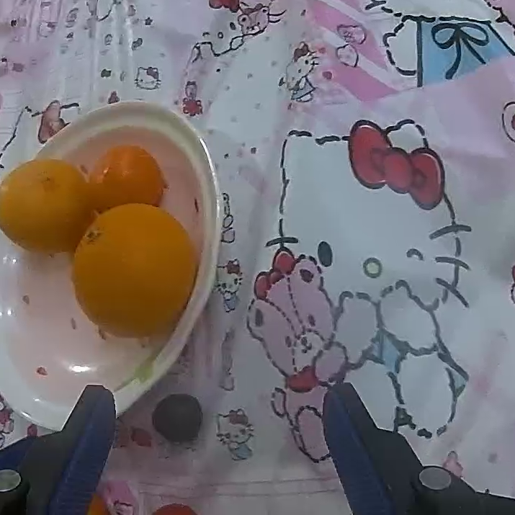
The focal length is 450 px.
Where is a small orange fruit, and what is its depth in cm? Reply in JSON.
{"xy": [132, 268], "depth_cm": 18.7}
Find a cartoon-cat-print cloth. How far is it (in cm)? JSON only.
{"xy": [488, 66], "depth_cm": 15.4}
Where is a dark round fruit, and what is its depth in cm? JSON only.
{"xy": [176, 418], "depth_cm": 20.8}
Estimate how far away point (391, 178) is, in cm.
17.5
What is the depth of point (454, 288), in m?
0.160
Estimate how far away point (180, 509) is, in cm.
18.5
